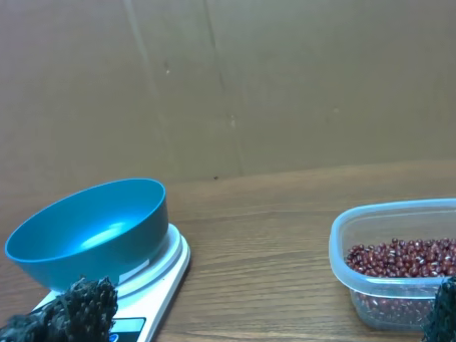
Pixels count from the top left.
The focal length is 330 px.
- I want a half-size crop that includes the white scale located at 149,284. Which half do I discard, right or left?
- right
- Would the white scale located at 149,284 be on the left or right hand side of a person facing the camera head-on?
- right
